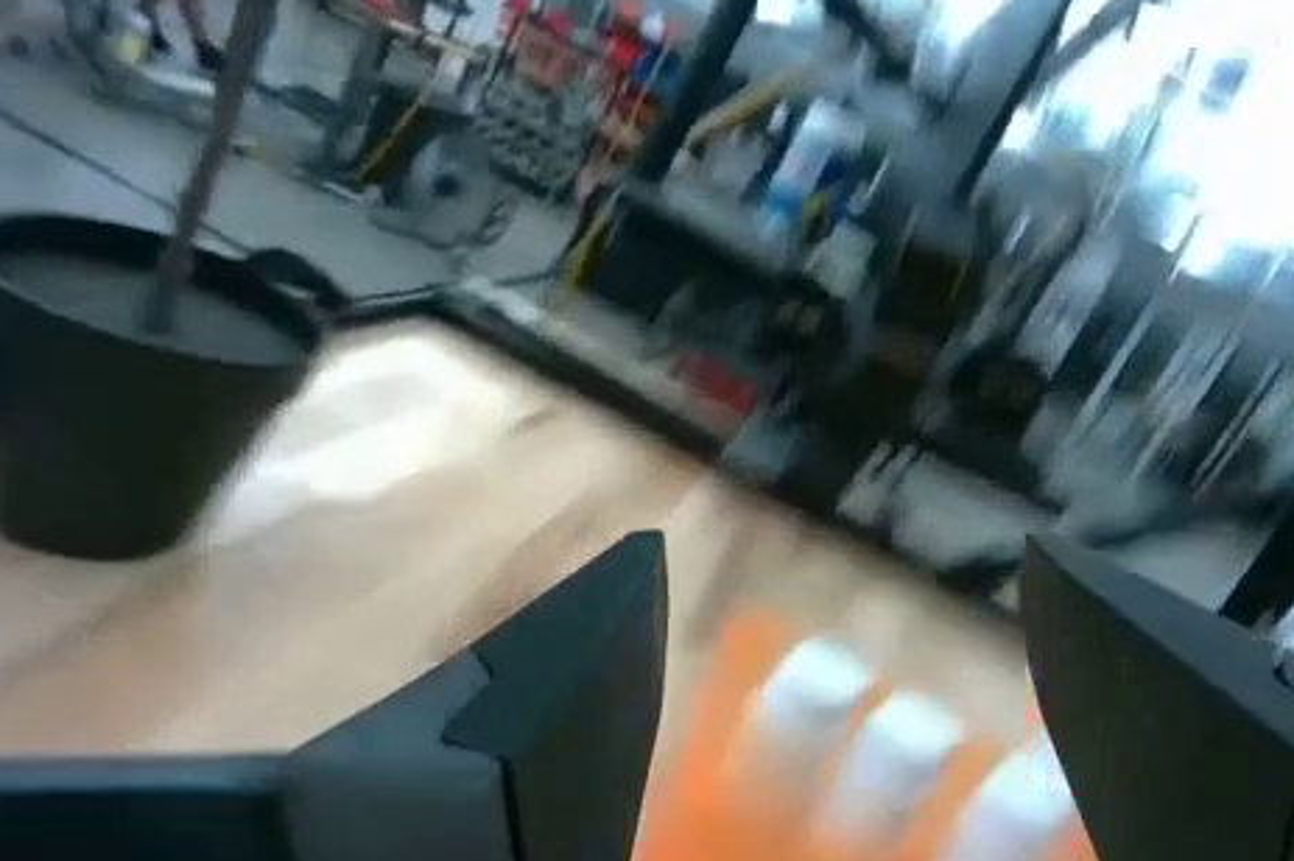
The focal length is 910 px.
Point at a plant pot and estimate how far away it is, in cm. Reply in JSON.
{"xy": [121, 409], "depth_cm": 31.4}
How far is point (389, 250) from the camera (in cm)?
342.1
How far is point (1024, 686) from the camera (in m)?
0.70
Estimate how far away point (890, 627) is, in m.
0.67
